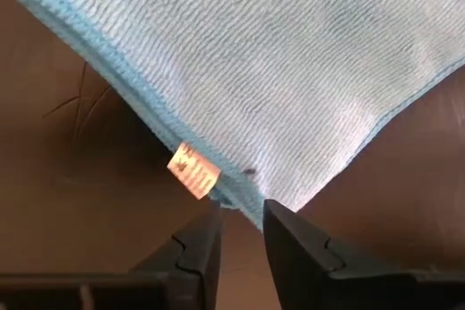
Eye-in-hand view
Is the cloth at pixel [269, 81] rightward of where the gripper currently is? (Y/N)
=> Y
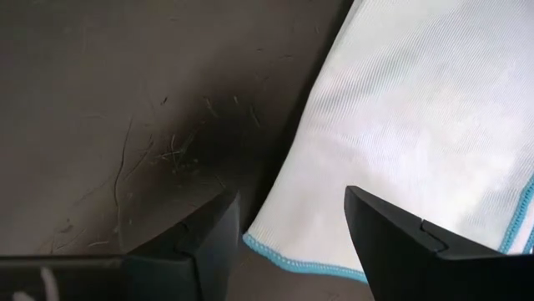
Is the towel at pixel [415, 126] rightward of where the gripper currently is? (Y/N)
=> Y
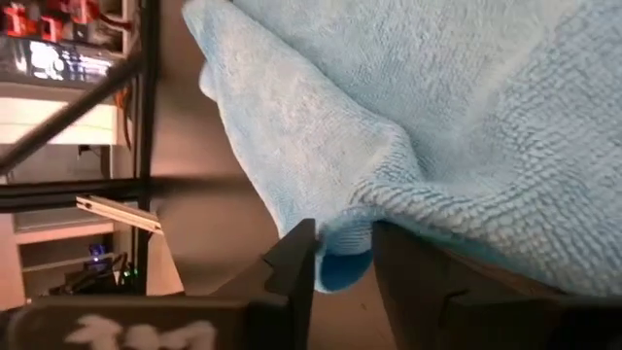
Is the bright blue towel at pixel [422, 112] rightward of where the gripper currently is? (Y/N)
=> Y
